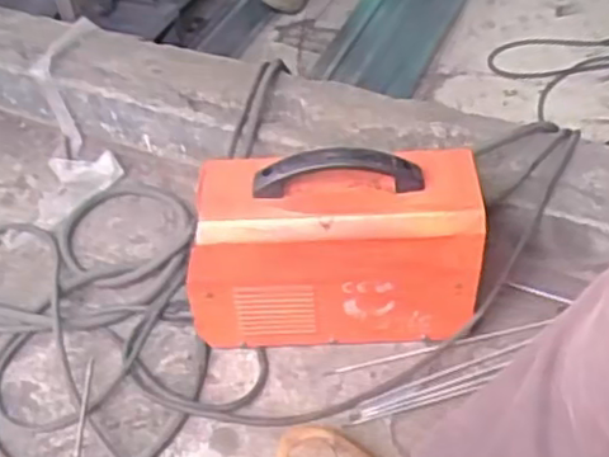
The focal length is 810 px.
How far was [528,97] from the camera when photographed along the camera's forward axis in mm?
1746

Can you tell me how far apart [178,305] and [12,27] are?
1.997ft

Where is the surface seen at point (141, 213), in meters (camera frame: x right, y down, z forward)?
(-0.238, -0.021, 1.171)

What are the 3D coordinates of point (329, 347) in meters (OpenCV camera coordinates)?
(0.030, 0.145, 0.988)

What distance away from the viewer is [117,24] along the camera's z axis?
1732mm

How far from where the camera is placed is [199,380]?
967mm

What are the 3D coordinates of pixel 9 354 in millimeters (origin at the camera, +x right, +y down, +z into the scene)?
(-379, 162, 1024)

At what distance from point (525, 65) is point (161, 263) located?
107.1cm

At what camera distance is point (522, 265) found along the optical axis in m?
1.034

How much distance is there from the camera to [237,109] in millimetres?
1149

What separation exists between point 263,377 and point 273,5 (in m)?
1.227

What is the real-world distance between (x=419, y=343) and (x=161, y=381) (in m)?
0.314

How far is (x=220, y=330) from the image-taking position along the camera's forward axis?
96.4cm

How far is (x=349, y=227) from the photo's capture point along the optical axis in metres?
0.862

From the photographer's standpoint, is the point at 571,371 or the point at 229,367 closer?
the point at 571,371

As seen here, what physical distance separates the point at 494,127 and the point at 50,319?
24.77 inches

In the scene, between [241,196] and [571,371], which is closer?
[571,371]

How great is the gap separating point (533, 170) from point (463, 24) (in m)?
0.999

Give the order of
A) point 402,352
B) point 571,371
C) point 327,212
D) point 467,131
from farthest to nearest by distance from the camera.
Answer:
point 467,131
point 402,352
point 327,212
point 571,371

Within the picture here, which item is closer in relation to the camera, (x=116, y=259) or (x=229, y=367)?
(x=229, y=367)

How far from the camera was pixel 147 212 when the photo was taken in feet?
3.852

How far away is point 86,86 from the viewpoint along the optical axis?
1214 mm

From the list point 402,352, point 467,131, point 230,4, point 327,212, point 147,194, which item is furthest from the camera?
point 230,4
